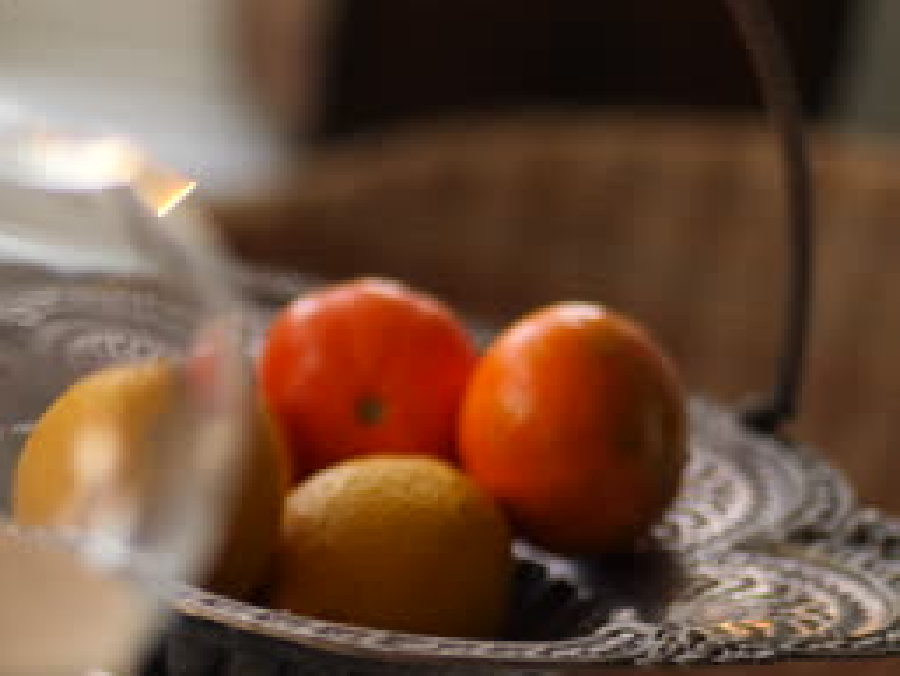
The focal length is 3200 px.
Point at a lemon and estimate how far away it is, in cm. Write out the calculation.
Location: (120, 457)
Edge pixels: (36, 422), (278, 520)
Apparent span = √((278 - 36)² + (520 - 422)²) = 261 px
Actual span ≈ 6.8 cm
Depth = focal length × actual span / apparent span = 3200 × 6.8 / 261 = 83.4 cm
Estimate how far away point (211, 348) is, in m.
0.815
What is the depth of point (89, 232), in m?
0.836
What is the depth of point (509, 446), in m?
1.119
